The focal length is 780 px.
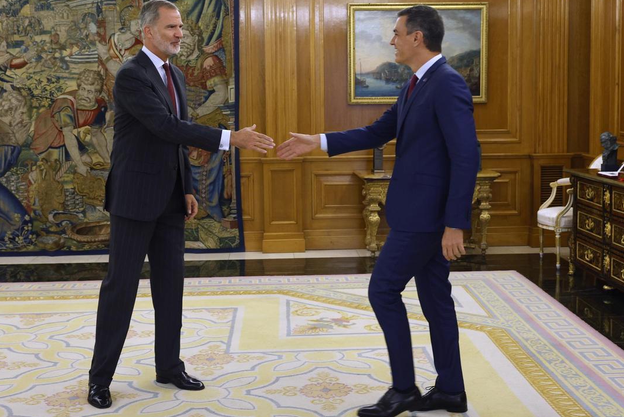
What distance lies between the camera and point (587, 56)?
767 centimetres

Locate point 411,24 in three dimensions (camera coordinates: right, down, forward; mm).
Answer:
(422, -775, 3287)

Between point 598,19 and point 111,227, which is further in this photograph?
point 598,19

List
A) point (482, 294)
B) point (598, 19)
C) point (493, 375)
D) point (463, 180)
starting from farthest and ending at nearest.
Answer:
point (598, 19) → point (482, 294) → point (493, 375) → point (463, 180)

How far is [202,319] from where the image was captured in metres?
5.14

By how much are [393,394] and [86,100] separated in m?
5.24

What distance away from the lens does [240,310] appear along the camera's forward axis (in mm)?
5375

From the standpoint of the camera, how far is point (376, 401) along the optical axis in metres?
3.65

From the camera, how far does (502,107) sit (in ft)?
25.6

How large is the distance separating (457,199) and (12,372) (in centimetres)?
255

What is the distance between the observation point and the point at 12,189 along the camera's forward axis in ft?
25.2

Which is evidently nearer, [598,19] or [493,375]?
[493,375]

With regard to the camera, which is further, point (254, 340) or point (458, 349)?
point (254, 340)

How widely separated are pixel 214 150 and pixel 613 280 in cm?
330

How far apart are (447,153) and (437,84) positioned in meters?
0.29

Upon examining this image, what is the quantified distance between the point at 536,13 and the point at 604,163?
227 centimetres

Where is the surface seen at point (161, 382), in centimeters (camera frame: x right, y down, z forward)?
(-76, 88, 390)

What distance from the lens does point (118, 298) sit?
361cm

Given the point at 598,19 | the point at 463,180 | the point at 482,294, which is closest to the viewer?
the point at 463,180

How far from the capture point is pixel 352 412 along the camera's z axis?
3.51 m

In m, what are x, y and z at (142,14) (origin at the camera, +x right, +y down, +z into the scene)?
(-0.80, -0.92, 3.66)

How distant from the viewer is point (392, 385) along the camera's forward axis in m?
3.61

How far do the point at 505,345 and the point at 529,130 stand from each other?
384 cm
